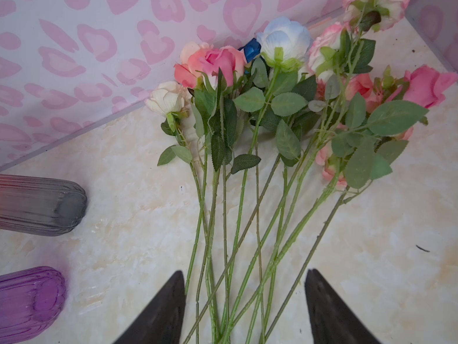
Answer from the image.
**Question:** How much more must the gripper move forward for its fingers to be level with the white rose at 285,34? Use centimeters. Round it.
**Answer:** Close to 27 cm.

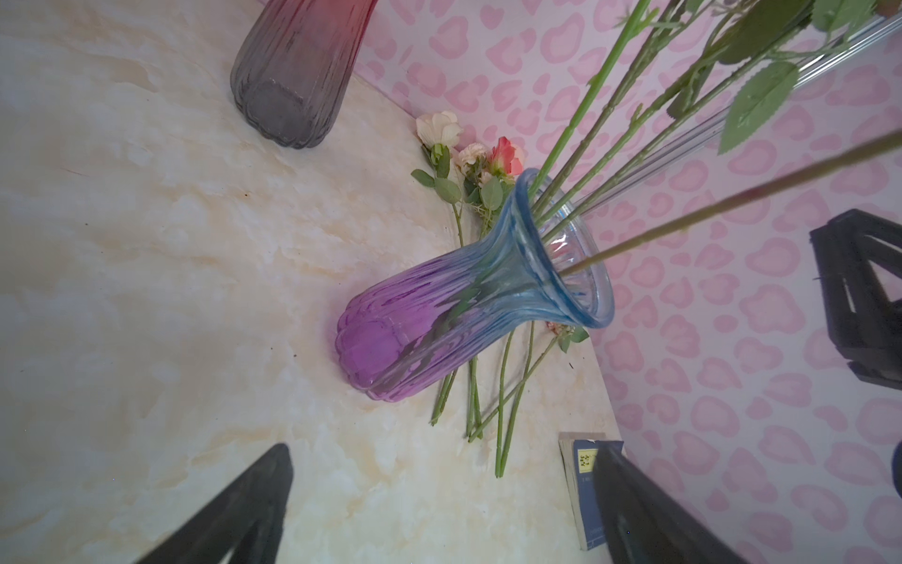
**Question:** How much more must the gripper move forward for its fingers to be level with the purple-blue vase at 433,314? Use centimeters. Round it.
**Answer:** Close to 14 cm.

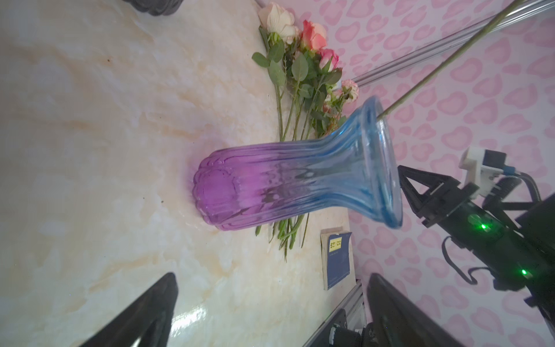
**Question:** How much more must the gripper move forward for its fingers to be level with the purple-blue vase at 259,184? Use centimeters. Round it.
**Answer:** Close to 11 cm.

